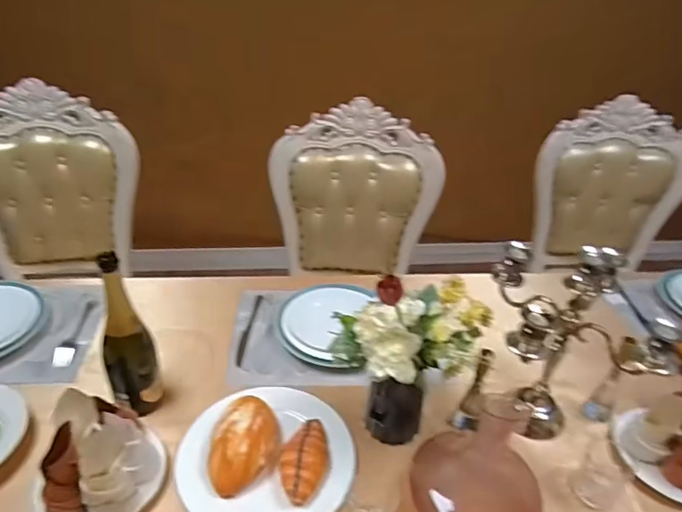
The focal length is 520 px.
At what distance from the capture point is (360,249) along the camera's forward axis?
67.19 inches

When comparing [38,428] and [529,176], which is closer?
[38,428]

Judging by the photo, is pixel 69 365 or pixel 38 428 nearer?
pixel 38 428

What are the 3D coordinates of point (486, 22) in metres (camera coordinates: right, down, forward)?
(0.396, -0.635, 1.410)

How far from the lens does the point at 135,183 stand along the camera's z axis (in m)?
1.64

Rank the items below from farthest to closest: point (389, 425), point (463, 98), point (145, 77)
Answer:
point (463, 98) → point (145, 77) → point (389, 425)

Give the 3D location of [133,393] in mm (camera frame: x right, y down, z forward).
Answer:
(-361, 239, 898)

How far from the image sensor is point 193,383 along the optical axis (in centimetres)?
101.0

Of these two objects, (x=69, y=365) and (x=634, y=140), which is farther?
(x=634, y=140)

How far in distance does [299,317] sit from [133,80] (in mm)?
829

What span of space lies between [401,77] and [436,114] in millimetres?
164

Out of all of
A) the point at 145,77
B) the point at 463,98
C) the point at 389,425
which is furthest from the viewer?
the point at 463,98

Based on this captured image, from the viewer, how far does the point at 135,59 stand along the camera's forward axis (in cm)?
137.8

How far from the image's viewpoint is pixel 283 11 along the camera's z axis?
1.40 metres

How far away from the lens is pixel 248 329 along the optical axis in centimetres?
112.2

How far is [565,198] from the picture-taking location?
1.86 metres

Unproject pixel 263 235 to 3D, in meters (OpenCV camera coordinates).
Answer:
(-0.256, -0.066, 1.708)

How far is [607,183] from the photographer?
184.1 cm

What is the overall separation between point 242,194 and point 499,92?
0.84 meters

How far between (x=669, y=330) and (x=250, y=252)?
1.32m

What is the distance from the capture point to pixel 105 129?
155.8 centimetres

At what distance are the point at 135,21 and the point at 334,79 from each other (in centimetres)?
54.6

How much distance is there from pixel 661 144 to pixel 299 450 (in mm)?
1622
